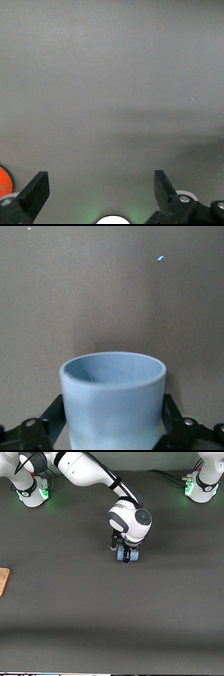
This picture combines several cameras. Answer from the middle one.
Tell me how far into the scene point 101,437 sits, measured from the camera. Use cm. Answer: 11.1
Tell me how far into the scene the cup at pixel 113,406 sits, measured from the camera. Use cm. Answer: 10.8
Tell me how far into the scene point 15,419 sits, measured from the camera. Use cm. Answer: 19.4
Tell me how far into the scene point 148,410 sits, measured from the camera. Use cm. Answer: 11.5
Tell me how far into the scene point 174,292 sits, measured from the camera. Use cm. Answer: 18.3
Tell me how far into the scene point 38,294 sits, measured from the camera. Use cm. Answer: 20.1
